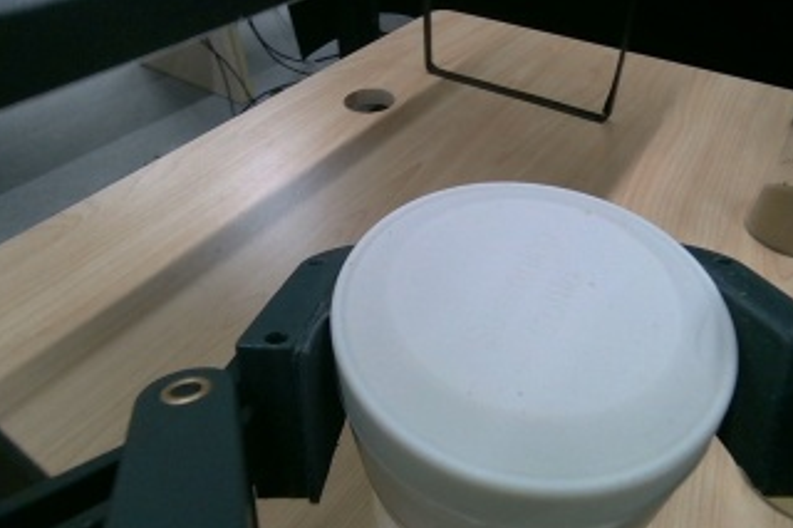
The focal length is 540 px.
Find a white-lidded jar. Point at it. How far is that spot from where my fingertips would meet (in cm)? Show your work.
Where the fingertips would meet: at (502, 287), depth: about 11.4 cm
White-lidded jar: at (534, 343), depth: about 7.0 cm
Forward = object depth - fingertip depth = 7.0 - 11.4 = -4.4 cm
Right of the fingertips: about 0.0 cm
Down from the fingertips: about 0.4 cm
Distance = sqrt(forward^2 + right^2 + down^2) = sqrt((-4.4)^2 + 0.0^2 + 0.4^2) = 4.4 cm
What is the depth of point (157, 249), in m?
0.401
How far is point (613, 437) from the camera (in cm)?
6.2
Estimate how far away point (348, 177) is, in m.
0.467
